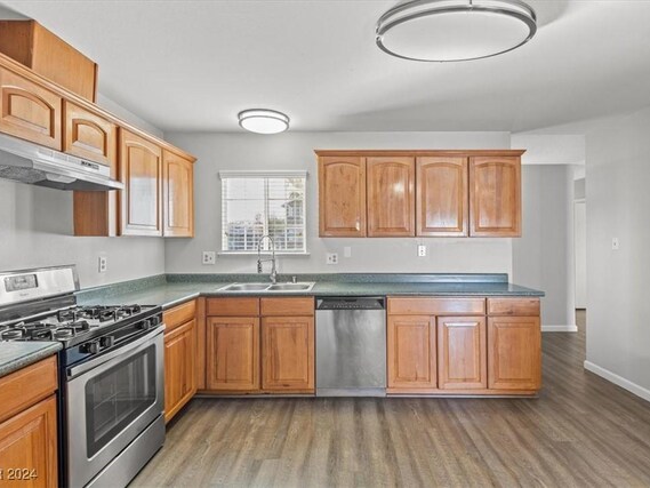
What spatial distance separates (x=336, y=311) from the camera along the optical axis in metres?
3.46

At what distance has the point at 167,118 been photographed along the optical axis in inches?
150

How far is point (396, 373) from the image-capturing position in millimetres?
3455

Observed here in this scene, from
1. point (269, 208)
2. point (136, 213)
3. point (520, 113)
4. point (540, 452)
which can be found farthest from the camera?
point (269, 208)

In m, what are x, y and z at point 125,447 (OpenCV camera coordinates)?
(-1.06, 1.08, 2.26)

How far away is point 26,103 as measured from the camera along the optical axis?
6.55ft

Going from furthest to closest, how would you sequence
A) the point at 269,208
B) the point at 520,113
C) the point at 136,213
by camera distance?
the point at 269,208
the point at 520,113
the point at 136,213

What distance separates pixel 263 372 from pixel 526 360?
2174 millimetres

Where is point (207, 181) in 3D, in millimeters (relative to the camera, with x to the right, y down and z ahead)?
(-1197, -641, 4290)

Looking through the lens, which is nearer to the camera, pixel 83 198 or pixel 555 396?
pixel 83 198

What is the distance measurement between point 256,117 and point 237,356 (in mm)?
1990

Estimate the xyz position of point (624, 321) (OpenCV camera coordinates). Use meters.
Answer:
(2.72, 0.71, 3.71)

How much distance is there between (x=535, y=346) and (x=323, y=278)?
200cm

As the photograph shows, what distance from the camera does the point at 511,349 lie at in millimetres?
3400

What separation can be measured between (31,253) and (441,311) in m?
2.90

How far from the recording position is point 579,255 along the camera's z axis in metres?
7.69

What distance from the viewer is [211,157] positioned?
4.30 m

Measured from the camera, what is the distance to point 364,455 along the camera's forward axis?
8.44ft

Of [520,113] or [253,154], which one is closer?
[520,113]

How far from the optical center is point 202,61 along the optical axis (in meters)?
2.61

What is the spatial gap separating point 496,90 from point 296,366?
2.67m

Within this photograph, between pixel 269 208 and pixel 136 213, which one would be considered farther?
pixel 269 208

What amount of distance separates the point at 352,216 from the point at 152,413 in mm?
2216
